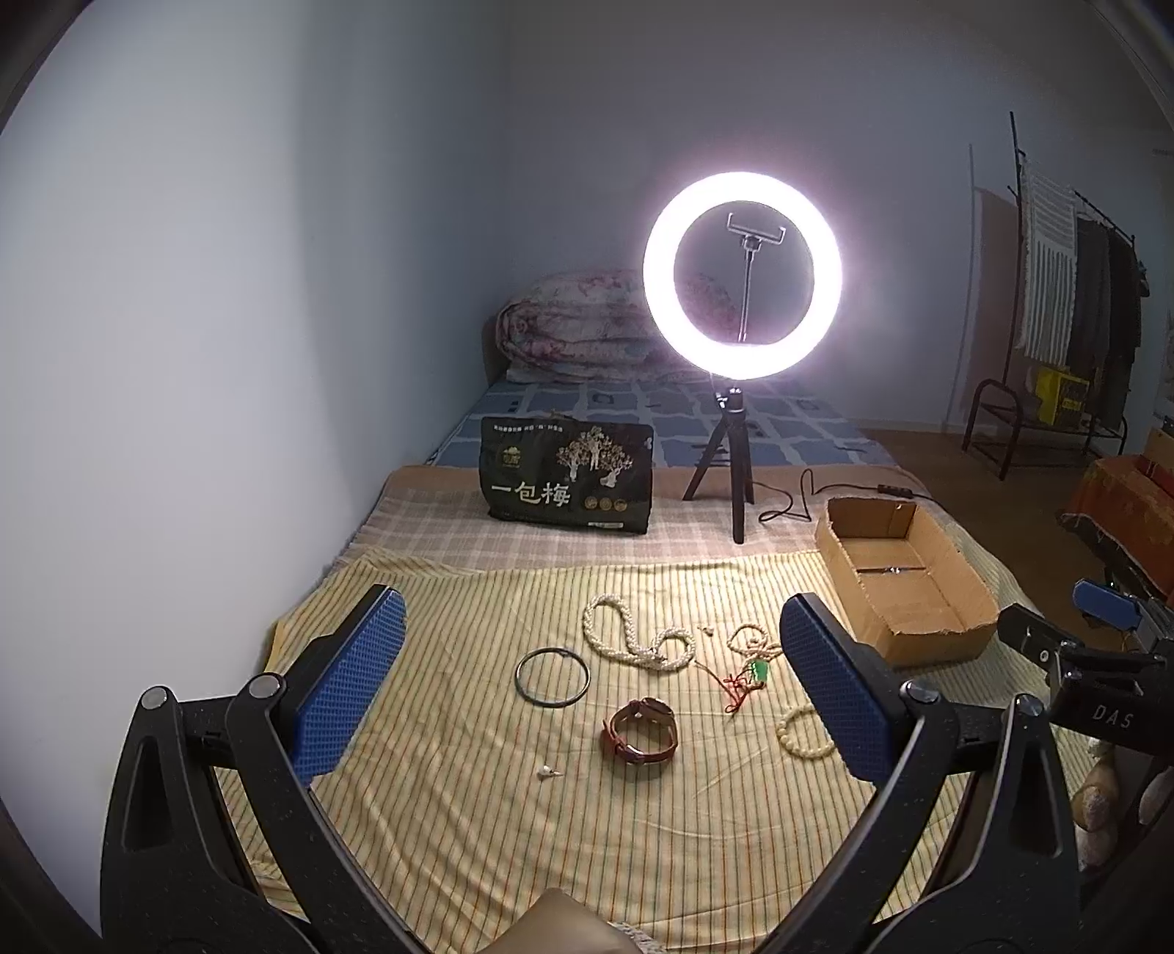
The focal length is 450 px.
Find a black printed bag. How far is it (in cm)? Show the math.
Pixel: (564, 472)
Edge pixels: (479, 464), (651, 479)
Span in the image = √((651 - 479)² + (479 - 464)²) = 173 px
Physical span ≈ 23.7 cm
Depth = focal length · physical span / span in the image = 450 · 23.7 / 173 = 61.6 cm
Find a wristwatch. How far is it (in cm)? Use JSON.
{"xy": [654, 710], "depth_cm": 33.5}
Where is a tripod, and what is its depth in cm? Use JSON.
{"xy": [731, 405], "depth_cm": 57.8}
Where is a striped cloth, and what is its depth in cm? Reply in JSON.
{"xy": [401, 806], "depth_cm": 25.3}
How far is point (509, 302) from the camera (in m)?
1.235
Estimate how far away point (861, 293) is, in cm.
164.5
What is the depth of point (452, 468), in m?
0.764
